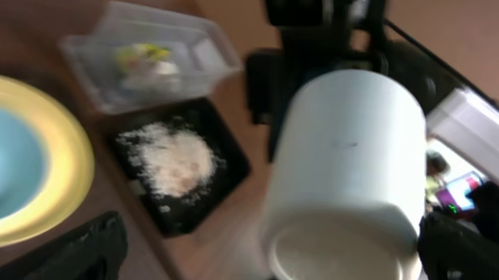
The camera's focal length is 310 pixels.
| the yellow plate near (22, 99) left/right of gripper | left |
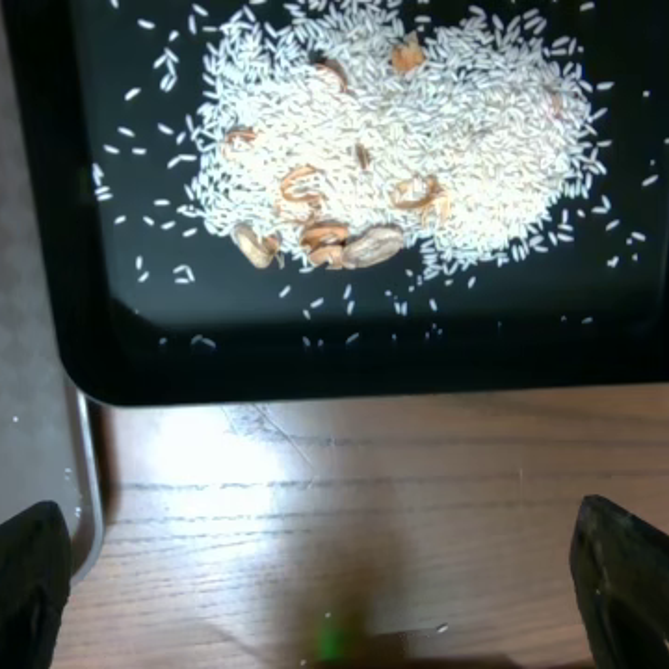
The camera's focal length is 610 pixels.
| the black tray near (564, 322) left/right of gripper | right |
